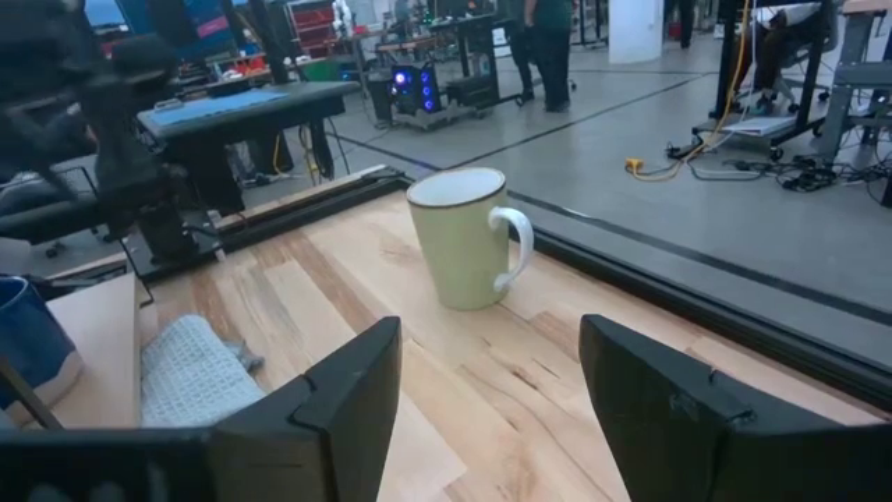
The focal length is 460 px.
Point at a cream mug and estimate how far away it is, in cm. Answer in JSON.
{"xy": [463, 216], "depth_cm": 39.0}
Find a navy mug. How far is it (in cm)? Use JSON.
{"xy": [38, 350], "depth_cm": 33.4}
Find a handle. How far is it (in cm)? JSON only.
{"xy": [503, 214], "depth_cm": 39.3}
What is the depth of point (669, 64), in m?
4.901
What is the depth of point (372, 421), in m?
0.080
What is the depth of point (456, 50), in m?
4.700
